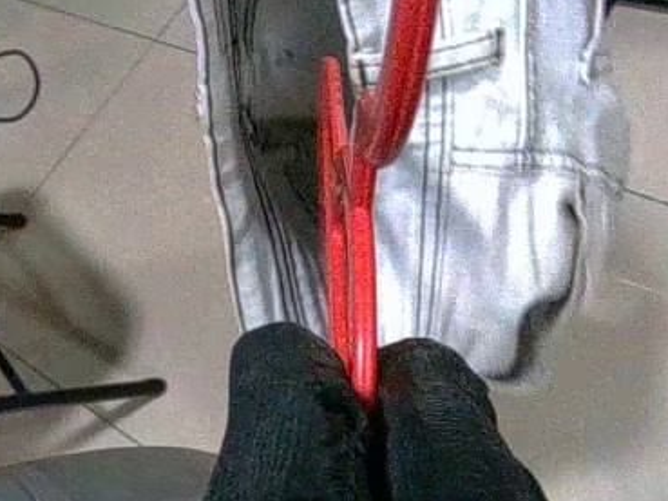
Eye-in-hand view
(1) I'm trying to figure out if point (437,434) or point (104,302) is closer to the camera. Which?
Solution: Point (437,434) sits closer.
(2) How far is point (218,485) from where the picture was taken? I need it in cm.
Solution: I'd say 6.6 cm.
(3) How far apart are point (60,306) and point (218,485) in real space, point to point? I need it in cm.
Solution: 102.0 cm
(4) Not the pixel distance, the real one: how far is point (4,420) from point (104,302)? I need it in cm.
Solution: About 21.8 cm apart.
